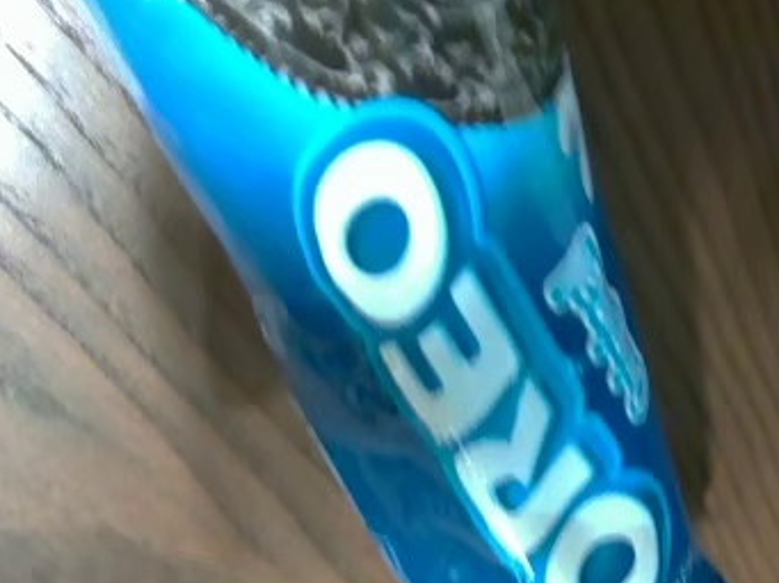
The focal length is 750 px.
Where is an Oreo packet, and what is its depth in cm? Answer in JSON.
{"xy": [355, 92], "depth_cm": 6.0}
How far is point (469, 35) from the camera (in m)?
0.061
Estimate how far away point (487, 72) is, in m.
0.064
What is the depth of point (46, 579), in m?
0.134
